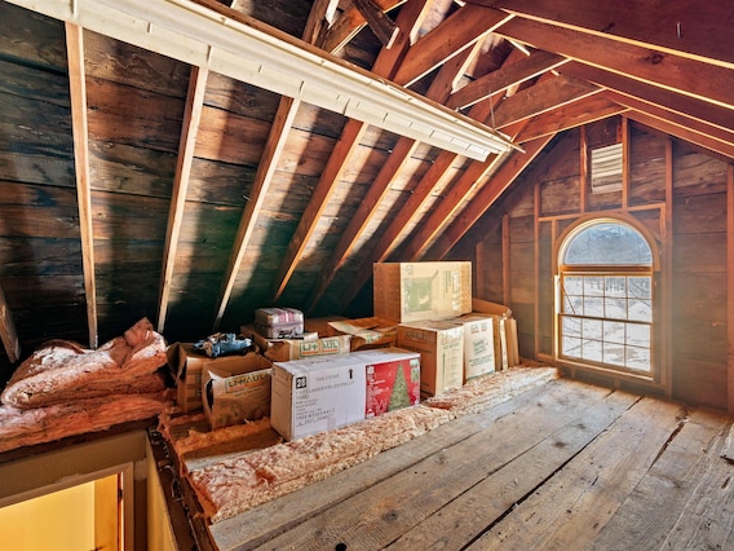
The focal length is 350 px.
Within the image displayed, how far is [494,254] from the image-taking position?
12.4 feet

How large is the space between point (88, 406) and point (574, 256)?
4.06 meters

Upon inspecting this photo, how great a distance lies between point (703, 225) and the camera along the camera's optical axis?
2539 mm

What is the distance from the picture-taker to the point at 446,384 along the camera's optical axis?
279 cm

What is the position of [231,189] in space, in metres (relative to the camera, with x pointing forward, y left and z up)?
(2.26, 0.87, 0.56)

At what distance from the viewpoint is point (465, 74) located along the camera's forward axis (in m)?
2.19

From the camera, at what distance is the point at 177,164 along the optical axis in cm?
187

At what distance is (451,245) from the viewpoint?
376 cm

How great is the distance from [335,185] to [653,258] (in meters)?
2.61

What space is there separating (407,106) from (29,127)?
1.77 metres

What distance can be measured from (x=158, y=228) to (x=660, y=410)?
12.5ft

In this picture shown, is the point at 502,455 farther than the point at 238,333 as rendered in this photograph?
No

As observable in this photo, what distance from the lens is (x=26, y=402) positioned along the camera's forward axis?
2243 mm

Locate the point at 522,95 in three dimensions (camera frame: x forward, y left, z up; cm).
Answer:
(224, -103, 119)

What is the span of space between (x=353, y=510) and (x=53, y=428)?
1.96 meters

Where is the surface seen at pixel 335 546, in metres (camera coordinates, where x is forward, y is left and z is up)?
(1.34, 0.12, -1.05)

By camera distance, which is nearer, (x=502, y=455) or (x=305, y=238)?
(x=502, y=455)

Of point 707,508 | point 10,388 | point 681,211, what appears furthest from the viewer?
point 681,211

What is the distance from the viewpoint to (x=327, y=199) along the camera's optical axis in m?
2.40

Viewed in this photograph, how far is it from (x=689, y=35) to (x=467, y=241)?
10.5 ft

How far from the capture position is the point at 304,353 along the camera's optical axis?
2516 mm

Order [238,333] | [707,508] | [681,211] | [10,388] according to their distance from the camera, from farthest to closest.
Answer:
[238,333] > [681,211] > [10,388] > [707,508]
